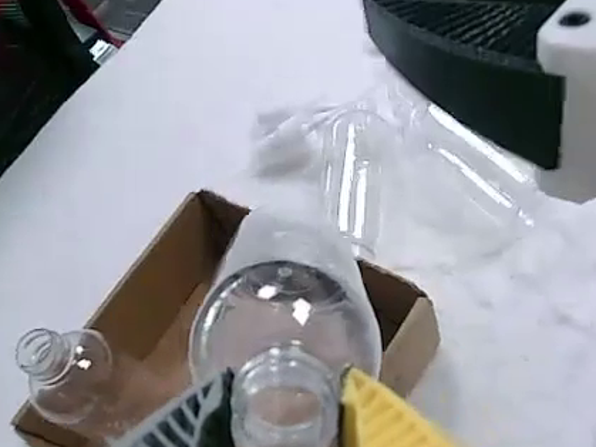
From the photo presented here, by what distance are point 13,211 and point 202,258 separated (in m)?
0.15

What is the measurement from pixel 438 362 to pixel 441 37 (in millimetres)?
210

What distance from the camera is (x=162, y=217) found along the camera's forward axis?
0.39m

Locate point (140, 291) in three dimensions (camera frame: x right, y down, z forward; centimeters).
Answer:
(-8.5, 3.6, 34.4)

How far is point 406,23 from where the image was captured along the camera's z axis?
5.56 inches

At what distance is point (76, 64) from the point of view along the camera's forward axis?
2.039 feet

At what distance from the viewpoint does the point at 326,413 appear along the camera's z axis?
12.3cm

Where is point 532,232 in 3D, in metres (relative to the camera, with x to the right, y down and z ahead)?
(0.118, 0.005, 0.331)

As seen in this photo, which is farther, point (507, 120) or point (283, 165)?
point (283, 165)

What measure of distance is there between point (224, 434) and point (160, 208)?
11.53 inches

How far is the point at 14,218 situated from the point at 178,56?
0.15m

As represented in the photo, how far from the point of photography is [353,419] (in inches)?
4.62

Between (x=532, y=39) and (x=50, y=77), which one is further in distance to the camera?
(x=50, y=77)

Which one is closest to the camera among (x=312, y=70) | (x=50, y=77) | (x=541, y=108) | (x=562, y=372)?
(x=541, y=108)

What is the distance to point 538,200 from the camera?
1.112ft

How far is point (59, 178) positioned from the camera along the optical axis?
1.388ft

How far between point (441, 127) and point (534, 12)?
241 millimetres

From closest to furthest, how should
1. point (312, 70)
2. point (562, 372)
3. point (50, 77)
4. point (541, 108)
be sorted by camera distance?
point (541, 108)
point (562, 372)
point (312, 70)
point (50, 77)

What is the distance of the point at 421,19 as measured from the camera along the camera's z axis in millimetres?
143

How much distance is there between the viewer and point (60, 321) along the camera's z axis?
376 millimetres

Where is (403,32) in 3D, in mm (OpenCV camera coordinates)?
(22, -41, 141)

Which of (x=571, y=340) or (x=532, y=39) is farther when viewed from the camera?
(x=571, y=340)

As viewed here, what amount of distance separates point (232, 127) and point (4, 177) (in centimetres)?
16.4
